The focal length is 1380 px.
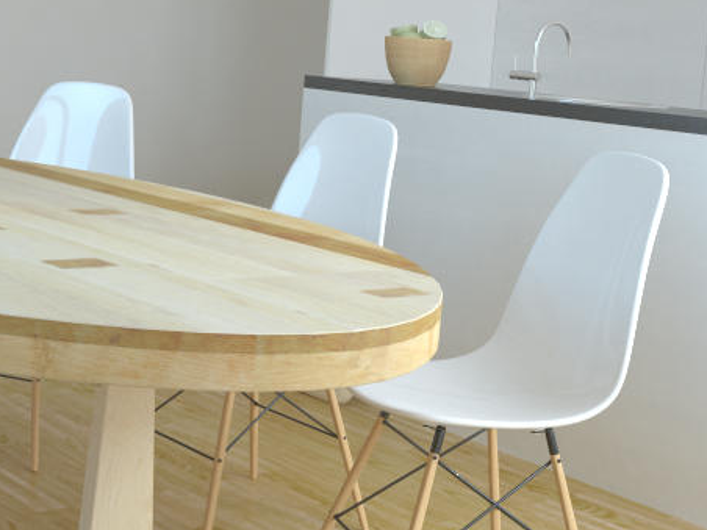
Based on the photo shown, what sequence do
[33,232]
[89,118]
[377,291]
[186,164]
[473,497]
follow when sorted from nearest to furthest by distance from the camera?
[377,291]
[33,232]
[473,497]
[89,118]
[186,164]

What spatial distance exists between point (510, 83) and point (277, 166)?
1.58 meters

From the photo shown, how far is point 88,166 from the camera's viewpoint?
364 centimetres

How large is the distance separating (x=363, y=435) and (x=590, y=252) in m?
1.43

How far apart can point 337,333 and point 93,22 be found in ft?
16.5

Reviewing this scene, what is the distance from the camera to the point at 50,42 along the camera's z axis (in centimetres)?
619

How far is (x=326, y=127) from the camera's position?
10.5 feet

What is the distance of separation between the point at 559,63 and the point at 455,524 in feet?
10.3

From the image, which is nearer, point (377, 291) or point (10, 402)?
point (377, 291)

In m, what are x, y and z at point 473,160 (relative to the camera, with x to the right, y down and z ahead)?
(0.33, -0.29, 3.81)

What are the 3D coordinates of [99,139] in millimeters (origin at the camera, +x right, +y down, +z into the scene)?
(-676, -332, 3642)

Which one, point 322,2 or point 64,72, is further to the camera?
point 322,2

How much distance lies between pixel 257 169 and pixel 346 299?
536cm

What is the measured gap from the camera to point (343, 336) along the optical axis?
1.60 metres

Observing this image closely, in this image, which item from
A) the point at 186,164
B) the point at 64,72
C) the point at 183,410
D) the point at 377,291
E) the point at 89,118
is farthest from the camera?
the point at 186,164

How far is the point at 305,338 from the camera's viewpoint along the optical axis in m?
1.57

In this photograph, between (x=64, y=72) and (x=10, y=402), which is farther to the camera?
(x=64, y=72)

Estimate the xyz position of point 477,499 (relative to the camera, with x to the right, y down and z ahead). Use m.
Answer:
(0.30, 0.56, 3.37)

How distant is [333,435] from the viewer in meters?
3.04

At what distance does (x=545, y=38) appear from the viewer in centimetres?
592

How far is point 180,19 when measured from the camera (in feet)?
21.7

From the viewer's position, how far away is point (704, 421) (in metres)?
3.30

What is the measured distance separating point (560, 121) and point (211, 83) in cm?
351
